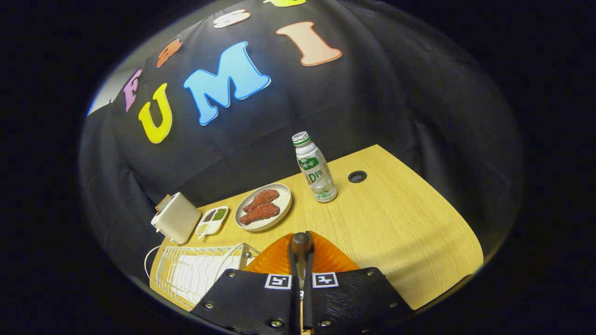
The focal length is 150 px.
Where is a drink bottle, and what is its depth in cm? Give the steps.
Position in the image: (315, 167)
Edges: (302, 172), (326, 161)
Apparent size = √((326 − 302)² + (172 − 161)²) = 26 px
Physical size ≈ 5.5 cm
Depth = focal length × physical size / apparent size = 150 × 5.5 / 26 = 31.7 cm
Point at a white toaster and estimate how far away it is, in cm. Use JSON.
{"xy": [176, 217], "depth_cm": 42.1}
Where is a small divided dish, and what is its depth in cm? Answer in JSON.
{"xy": [212, 219], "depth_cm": 49.1}
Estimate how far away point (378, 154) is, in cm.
45.6
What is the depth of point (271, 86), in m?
0.433
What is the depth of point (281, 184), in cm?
48.0
